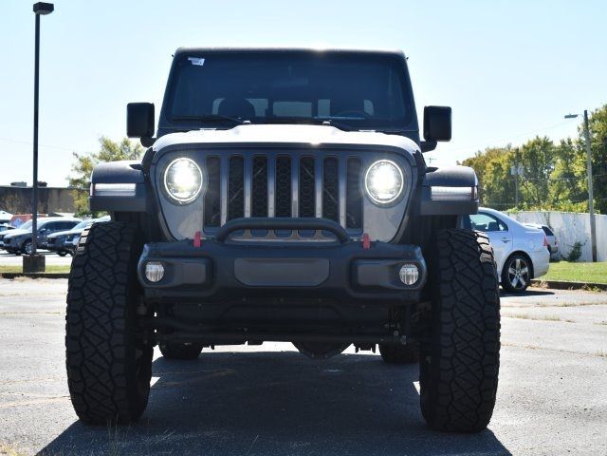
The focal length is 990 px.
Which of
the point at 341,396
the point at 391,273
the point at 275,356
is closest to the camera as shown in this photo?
the point at 391,273

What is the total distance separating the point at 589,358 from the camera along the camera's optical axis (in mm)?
8789

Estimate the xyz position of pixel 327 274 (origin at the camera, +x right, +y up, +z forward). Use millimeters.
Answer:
(125, -238, 5148)

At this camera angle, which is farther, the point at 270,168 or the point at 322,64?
the point at 322,64

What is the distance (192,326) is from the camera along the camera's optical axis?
218 inches

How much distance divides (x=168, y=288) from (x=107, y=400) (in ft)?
2.38

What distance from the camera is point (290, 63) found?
23.2 feet

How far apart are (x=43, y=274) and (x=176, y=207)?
18.8 m

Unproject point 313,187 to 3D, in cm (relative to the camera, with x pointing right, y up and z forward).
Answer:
(5, 22, 540)

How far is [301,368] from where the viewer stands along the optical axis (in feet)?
27.2

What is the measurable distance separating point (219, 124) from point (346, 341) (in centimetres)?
197

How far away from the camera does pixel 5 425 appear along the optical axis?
5617 mm

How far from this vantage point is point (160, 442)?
205 inches

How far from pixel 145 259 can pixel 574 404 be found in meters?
3.06

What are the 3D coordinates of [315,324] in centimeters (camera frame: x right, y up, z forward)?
(7, -53, 548)

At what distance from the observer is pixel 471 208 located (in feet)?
18.6

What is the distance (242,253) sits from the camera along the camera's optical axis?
17.0ft

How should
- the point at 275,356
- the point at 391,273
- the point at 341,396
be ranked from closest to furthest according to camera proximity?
the point at 391,273
the point at 341,396
the point at 275,356

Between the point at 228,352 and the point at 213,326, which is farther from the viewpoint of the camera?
the point at 228,352

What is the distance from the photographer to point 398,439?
5371 mm

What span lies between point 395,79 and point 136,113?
72.4 inches

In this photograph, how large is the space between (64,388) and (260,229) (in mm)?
2543

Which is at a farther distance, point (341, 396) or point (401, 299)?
point (341, 396)
